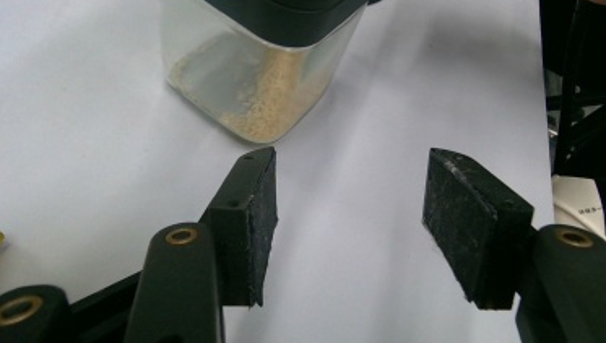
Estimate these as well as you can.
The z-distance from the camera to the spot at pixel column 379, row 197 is 7 inches.
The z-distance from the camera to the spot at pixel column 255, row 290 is 3 inches.
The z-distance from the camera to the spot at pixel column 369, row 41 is 10 inches.
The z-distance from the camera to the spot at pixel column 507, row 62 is 11 inches.
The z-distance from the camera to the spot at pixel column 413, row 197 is 8 inches.
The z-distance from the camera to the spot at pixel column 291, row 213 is 7 inches.
